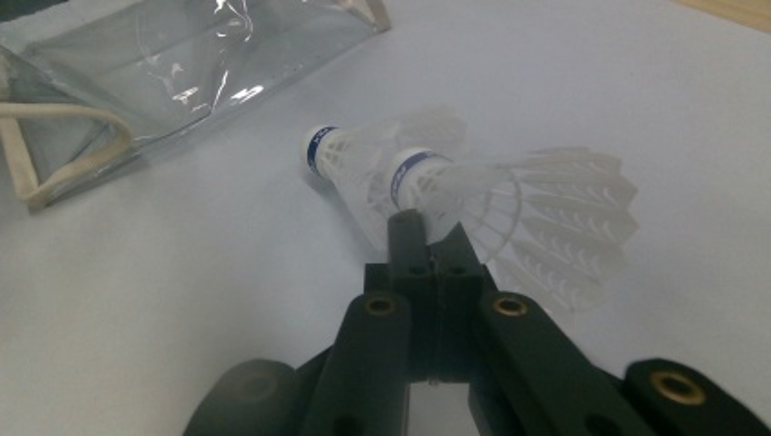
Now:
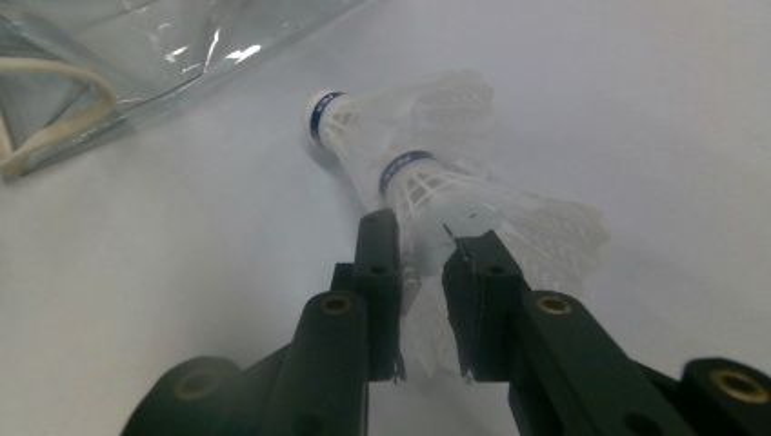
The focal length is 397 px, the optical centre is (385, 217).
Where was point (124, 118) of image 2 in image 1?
[139, 154]
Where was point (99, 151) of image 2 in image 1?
[115, 183]
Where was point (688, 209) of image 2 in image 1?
[646, 224]
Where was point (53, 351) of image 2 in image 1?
[73, 365]
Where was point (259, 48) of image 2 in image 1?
[262, 88]
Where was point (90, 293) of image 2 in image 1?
[106, 311]
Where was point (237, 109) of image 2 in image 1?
[241, 144]
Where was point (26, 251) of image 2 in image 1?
[48, 275]
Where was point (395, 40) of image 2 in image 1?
[384, 80]
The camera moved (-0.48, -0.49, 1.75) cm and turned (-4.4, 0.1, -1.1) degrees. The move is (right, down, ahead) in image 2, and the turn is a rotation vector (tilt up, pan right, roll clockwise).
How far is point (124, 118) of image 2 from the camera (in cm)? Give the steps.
In image 1: (139, 154)
Lens distortion: small
Without the rotation = (139, 154) rotated by (4.4, -0.1, 1.1) degrees = (136, 117)
Shift in x = 136 - 124 = 12 px
Pixels from centre = 136 - 385 = -249 px
Depth = (focal length · move right - pixels from centre · move ahead) / shift = (397 · (-0.48) - (-249) · 1.75) / 12 = (-190.56 - (-435.75)) / 12 = 245.19 / 12 = 20.4 cm
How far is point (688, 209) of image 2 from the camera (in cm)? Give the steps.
In image 1: (646, 224)
Lens distortion: small
Without the rotation = (646, 224) rotated by (4.4, -0.1, 1.1) degrees = (645, 199)
Shift in x = 645 - 688 = -43 px
Pixels from centre = 645 - 385 = 260 px
Depth = (focal length · move right - pixels from centre · move ahead) / shift = (397 · (-0.48) - 260 · 1.75) / (-43) = (-190.56 - 455) / (-43) = -645.56 / (-43) = 15.0 cm
